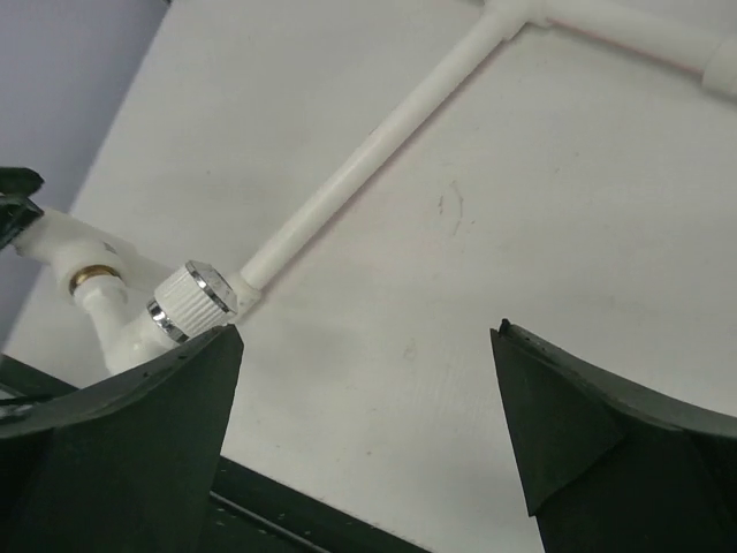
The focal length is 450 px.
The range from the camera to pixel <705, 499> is 5.7 centimetres.
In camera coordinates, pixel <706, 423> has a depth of 7.0 centimetres.
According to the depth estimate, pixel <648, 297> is 26.3 centimetres from the camera.
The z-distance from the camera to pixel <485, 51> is 37.3 centimetres.
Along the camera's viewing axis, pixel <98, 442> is 7.3 centimetres out.
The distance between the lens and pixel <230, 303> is 23.4 centimetres.
